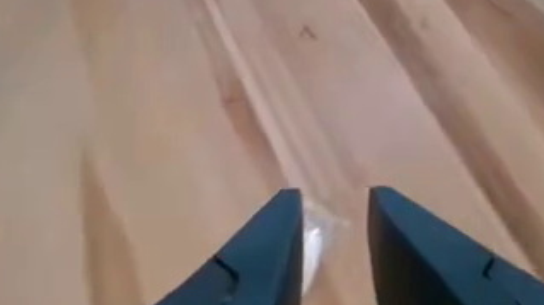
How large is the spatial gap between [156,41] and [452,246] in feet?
1.034

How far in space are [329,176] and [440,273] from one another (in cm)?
23.2

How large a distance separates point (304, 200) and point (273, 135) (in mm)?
43

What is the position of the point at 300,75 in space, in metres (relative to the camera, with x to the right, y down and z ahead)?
(0.018, -0.046, 0.330)

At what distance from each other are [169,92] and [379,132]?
0.435 ft

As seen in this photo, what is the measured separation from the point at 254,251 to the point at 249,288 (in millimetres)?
10

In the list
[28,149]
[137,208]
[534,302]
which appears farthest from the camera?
[28,149]

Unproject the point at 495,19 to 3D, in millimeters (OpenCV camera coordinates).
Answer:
(131, -78, 315)

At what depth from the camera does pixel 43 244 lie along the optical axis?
327mm

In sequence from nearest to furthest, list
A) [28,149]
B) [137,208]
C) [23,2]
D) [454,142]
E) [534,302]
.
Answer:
[534,302]
[454,142]
[137,208]
[28,149]
[23,2]

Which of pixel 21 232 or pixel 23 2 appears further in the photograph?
pixel 23 2

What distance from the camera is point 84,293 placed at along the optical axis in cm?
30.9

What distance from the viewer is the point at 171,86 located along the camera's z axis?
13.71 inches

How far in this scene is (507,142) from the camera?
287mm

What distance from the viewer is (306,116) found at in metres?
0.319

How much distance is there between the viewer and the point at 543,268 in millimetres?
262

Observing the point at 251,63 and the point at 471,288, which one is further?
the point at 251,63

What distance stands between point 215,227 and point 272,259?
0.236 meters

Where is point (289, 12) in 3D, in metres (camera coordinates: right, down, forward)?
(0.011, -0.090, 0.349)

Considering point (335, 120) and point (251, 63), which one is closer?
point (335, 120)

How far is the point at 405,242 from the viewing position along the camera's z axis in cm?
8.2

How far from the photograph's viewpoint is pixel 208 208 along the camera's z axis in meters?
0.311

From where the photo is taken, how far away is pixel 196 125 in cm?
33.3
